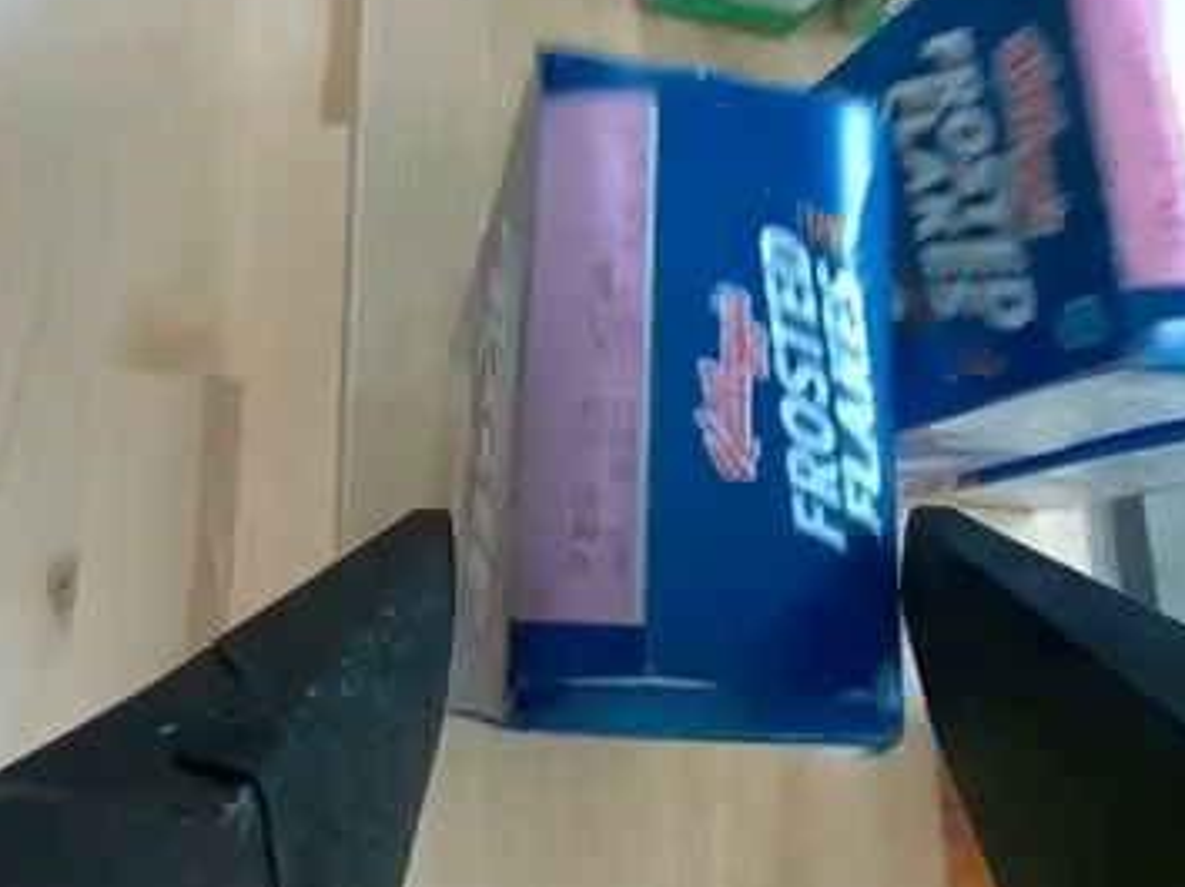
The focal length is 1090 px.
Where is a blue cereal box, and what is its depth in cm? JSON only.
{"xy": [671, 470], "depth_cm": 10.3}
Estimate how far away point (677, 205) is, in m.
0.111
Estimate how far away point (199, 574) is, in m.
0.336
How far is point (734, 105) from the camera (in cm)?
11.5
